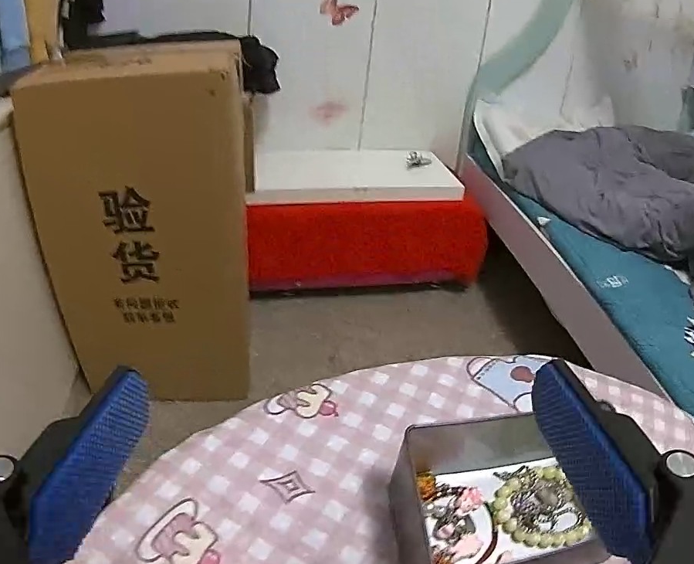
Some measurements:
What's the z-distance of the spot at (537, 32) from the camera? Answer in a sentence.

The camera sees the spot at (537, 32) at a depth of 1.407 meters.

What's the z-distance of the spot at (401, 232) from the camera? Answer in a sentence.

The camera sees the spot at (401, 232) at a depth of 1.413 meters.

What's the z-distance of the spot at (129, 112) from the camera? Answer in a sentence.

The camera sees the spot at (129, 112) at a depth of 0.728 meters.

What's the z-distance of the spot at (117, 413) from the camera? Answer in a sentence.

The camera sees the spot at (117, 413) at a depth of 0.096 meters.

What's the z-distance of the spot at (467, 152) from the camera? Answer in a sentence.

The camera sees the spot at (467, 152) at a depth of 1.599 meters.

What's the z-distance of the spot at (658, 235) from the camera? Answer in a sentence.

The camera sees the spot at (658, 235) at a depth of 1.036 meters.

